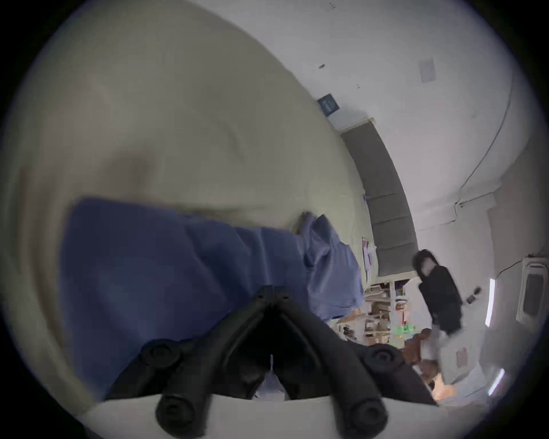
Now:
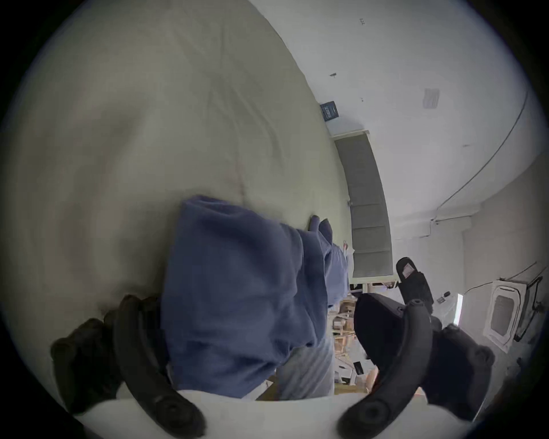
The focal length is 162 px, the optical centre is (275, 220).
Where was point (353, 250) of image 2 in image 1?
[375, 247]
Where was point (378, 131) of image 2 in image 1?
[383, 116]
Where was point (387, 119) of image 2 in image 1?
[389, 102]
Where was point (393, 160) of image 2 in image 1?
[405, 145]
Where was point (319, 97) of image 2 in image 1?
[315, 93]
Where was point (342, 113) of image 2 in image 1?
[342, 104]
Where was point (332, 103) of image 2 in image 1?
[329, 96]
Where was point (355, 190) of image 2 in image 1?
[369, 182]
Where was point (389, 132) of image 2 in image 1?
[394, 115]
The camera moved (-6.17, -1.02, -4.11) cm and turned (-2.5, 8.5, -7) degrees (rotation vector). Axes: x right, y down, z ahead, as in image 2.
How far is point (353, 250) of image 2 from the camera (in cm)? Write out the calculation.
In image 1: (375, 247)
Lens distortion: too large to triangulate
Depth by eye ≈ 93.2 cm
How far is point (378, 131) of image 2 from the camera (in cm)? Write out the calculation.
In image 1: (383, 116)
Lens distortion: too large to triangulate
Depth by eye ≈ 113.2 cm
